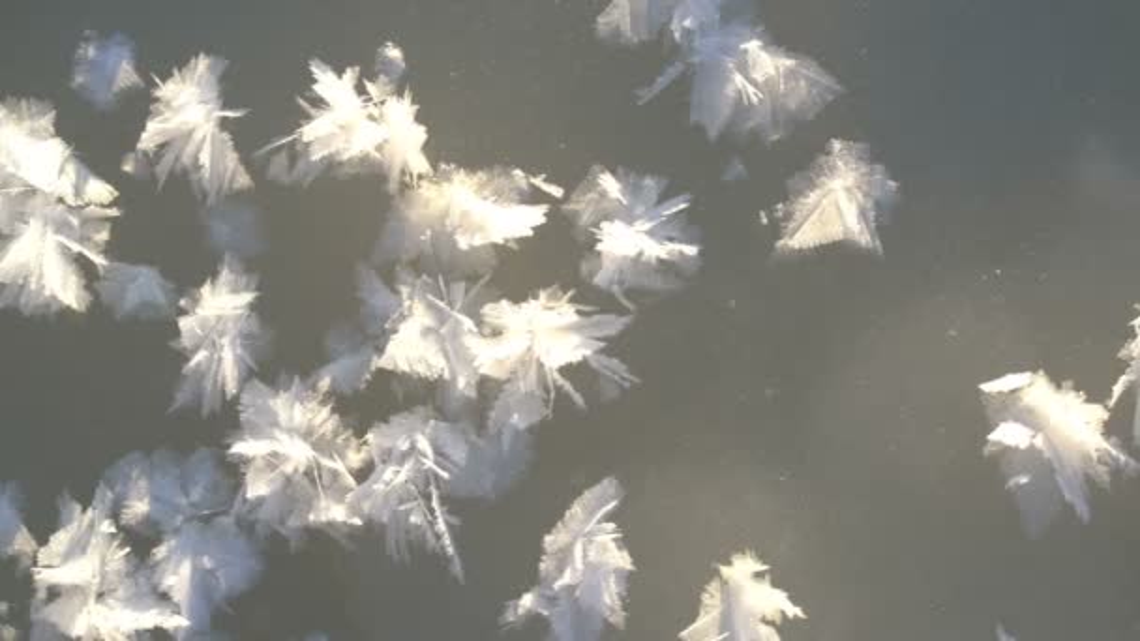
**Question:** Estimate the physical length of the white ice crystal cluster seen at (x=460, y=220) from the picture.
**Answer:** 3.7 cm

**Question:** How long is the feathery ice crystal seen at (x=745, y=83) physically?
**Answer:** 3.6 cm

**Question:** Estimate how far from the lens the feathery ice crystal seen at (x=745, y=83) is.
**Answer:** 27.8 cm

